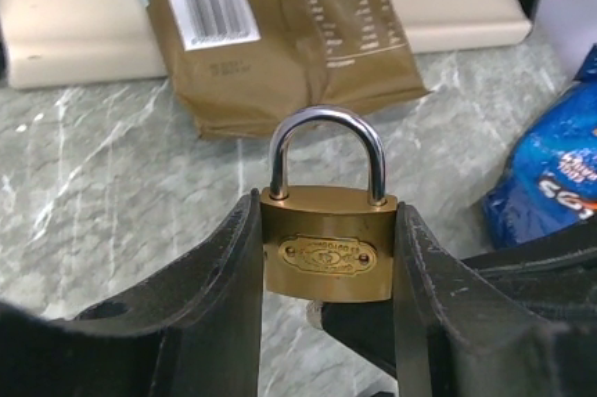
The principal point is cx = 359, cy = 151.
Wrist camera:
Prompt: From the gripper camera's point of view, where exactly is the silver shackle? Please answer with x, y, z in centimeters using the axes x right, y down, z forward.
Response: [-1.1, -0.9, 13.3]

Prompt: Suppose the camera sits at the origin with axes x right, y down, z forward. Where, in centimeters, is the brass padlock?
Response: [-0.8, 2.1, 14.0]

